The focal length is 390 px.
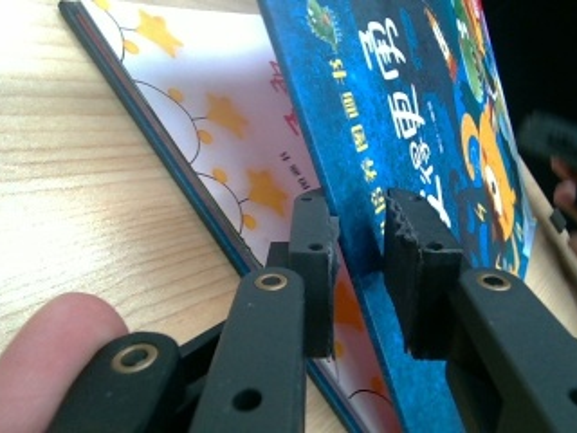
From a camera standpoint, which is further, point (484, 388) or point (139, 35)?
point (139, 35)

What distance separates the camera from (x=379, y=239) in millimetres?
106

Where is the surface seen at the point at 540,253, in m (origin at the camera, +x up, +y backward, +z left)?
(-0.032, -0.318, -0.216)

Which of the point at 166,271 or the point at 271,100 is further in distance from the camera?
the point at 271,100

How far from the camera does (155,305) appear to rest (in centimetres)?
10.8

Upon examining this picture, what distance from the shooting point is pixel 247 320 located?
0.202 ft

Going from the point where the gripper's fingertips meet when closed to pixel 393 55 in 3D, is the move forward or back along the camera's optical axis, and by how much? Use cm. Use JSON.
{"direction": "forward", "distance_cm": 3.9}

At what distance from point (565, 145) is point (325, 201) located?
0.274 meters

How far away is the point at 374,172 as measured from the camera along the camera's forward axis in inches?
4.54

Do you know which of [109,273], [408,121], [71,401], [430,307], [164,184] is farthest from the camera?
[408,121]

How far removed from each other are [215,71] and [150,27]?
0.028 m

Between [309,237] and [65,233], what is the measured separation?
0.210 ft

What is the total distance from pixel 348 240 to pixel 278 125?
90mm

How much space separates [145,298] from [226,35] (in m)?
0.125

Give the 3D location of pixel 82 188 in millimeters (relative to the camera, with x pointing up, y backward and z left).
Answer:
(8, -111, 56)

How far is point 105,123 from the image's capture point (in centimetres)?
12.5

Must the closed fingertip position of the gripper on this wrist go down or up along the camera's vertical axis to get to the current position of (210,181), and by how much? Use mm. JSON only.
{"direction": "up", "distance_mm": 20}

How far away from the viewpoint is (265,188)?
0.486 feet

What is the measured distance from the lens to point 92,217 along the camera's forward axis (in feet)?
0.358

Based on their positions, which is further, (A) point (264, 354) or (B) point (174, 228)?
(B) point (174, 228)

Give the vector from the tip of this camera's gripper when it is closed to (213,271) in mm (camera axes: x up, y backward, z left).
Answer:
(-10, -12, 42)

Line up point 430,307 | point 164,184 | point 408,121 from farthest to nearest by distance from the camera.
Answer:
point 408,121
point 164,184
point 430,307

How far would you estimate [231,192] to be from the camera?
140mm

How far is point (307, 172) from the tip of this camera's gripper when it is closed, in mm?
63

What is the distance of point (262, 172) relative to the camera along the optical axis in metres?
0.152

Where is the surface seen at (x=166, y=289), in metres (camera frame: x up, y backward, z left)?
(-0.020, -0.112, 0.034)
